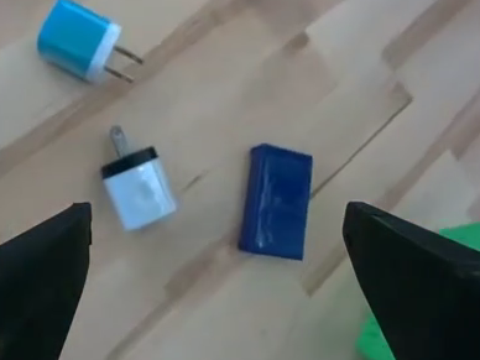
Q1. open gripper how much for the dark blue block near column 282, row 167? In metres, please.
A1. I'd say 0.036 metres.

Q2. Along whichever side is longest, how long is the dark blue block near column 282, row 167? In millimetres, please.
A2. Best guess, 59 millimetres.

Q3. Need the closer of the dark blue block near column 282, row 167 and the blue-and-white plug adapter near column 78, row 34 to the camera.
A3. The blue-and-white plug adapter is closer to the camera.

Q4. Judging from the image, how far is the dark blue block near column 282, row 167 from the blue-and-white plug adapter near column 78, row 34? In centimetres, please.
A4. About 13.1 centimetres apart.

